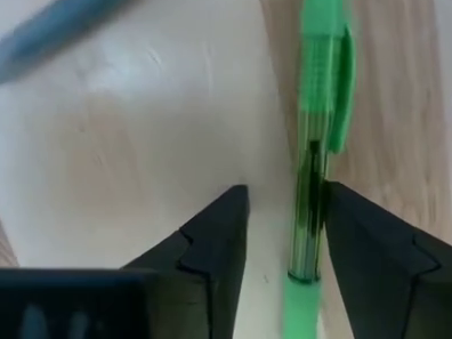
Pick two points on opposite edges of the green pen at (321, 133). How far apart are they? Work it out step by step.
Physical size ≈ 1.3 cm
Endpoints: (298, 132), (345, 135)
Size in pixels = sqrt((345 - 298)^2 + (135 - 132)^2) = 47 px
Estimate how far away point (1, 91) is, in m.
0.100
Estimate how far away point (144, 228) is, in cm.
11.2
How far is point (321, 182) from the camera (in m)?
0.099
